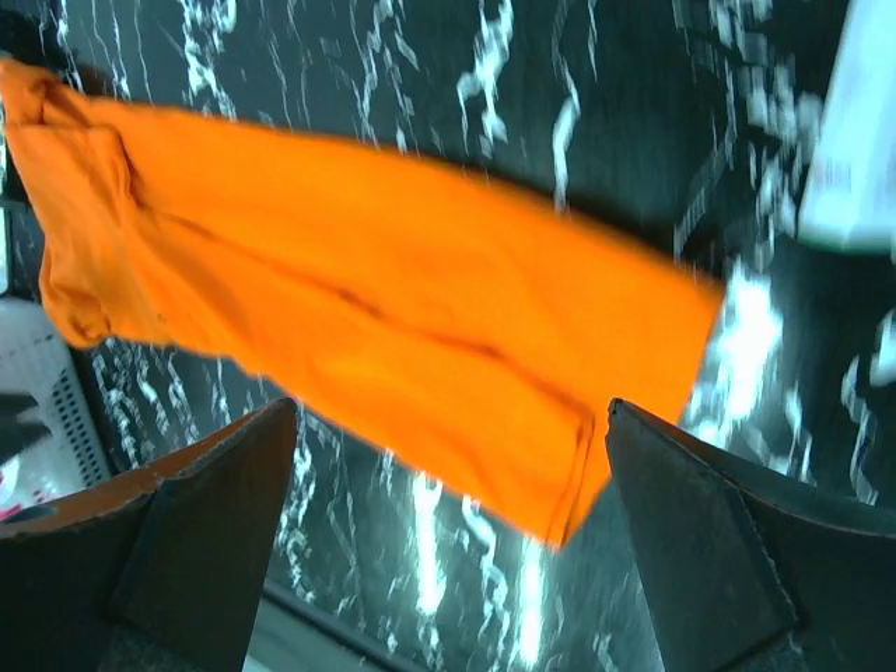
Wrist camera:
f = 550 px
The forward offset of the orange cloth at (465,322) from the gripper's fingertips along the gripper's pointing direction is 13.0 cm.
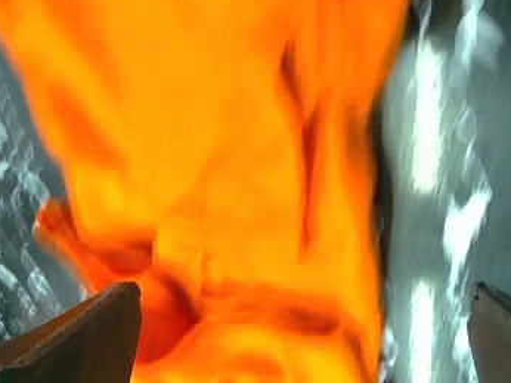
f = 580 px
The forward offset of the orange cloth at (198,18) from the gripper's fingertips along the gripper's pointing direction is 10.5 cm.
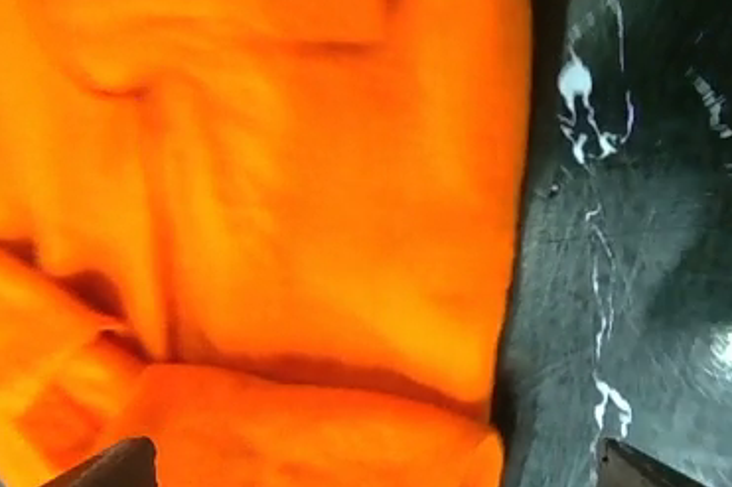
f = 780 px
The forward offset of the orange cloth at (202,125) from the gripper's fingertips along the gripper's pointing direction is 6.2 cm.
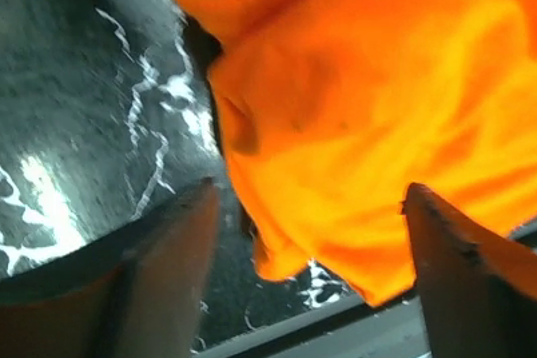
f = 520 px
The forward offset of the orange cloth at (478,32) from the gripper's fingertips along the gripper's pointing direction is 4.9 cm.
